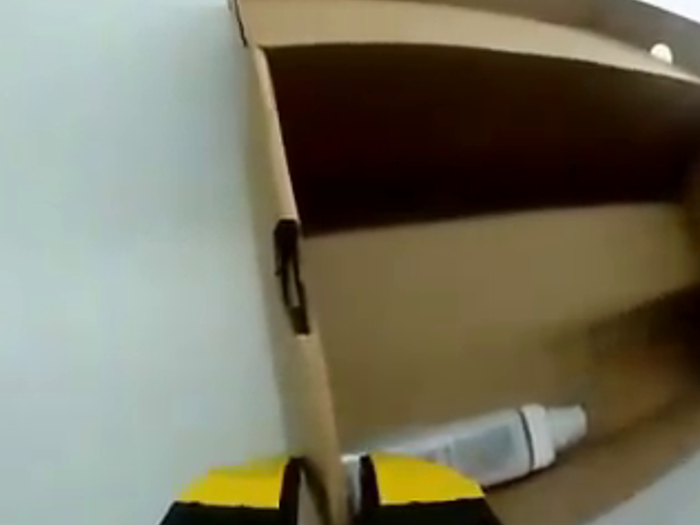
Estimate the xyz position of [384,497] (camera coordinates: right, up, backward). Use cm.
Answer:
(0.7, -4.7, -8.6)

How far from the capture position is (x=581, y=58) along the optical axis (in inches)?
6.59

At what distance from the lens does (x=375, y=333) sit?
0.194 m

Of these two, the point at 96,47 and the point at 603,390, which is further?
the point at 96,47

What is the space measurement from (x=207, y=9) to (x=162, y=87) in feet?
0.243

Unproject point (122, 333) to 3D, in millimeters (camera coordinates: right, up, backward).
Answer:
(-94, -30, -177)

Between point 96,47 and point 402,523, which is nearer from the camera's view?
point 402,523

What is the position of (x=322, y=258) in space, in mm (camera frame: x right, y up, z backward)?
(-12, 2, -202)

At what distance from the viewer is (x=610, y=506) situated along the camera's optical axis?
10.2 cm

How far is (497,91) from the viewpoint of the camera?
0.568ft

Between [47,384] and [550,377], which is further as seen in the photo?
[550,377]

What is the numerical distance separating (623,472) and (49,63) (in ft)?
1.144

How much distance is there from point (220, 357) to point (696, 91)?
280 millimetres

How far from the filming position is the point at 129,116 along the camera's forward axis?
0.218 m

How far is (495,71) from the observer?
16.4 centimetres

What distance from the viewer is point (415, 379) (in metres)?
0.189

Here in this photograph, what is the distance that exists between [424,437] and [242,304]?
91 millimetres

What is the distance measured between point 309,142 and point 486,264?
0.102 meters

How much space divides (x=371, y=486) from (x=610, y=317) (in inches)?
7.36

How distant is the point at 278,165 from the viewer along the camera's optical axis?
4.54 inches

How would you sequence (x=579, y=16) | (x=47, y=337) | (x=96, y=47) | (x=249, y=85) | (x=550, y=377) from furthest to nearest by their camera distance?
(x=579, y=16)
(x=96, y=47)
(x=550, y=377)
(x=47, y=337)
(x=249, y=85)

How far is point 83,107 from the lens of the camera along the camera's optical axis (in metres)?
0.214

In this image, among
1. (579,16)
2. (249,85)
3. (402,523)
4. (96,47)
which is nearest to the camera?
(402,523)
